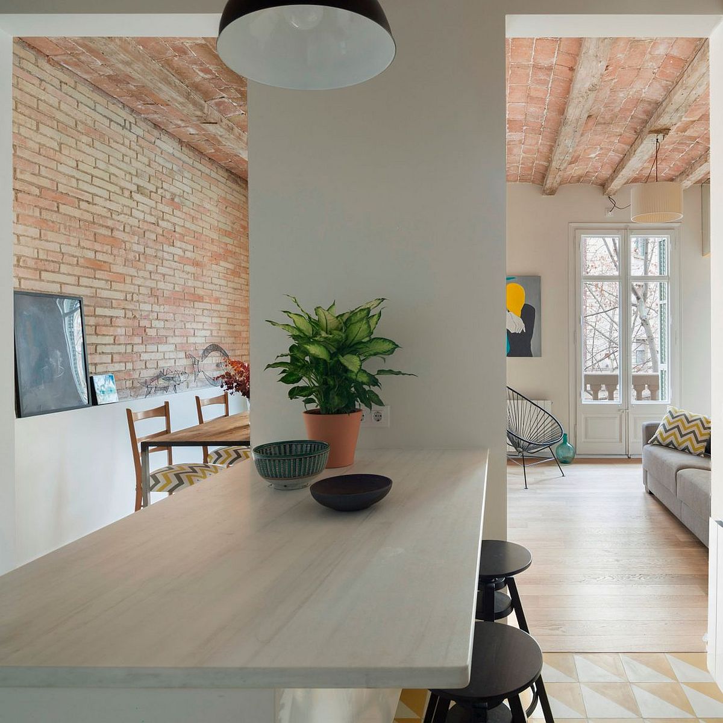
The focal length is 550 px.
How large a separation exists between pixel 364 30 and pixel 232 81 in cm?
266

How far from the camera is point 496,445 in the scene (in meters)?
2.17

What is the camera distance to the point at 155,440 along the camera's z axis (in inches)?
129

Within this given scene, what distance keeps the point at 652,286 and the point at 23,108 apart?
6.46 m

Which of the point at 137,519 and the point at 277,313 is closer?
the point at 137,519

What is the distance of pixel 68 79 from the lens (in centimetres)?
355

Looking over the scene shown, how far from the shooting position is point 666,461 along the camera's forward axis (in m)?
4.38

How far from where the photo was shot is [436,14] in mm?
2158

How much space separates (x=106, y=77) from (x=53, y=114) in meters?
0.45

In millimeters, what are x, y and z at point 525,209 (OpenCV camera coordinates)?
(1968, -1816, 6625)

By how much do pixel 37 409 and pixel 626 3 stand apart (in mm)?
3536

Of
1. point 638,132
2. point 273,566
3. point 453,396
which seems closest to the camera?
point 273,566

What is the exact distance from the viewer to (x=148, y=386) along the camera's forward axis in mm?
4336

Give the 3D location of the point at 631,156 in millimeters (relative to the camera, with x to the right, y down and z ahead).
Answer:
(2548, -1939, 5223)

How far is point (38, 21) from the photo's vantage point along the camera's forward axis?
2.18m

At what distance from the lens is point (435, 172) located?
2.17 meters

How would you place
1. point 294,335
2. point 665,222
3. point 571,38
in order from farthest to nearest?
1. point 665,222
2. point 571,38
3. point 294,335

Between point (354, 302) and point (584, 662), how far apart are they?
1.84 metres

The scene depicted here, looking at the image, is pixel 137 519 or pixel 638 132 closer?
pixel 137 519

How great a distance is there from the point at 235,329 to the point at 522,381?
3.41 meters

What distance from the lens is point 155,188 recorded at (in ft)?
14.6

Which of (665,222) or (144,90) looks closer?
(144,90)

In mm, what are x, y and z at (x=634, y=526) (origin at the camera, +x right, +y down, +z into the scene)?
(2035, 1230, 4125)
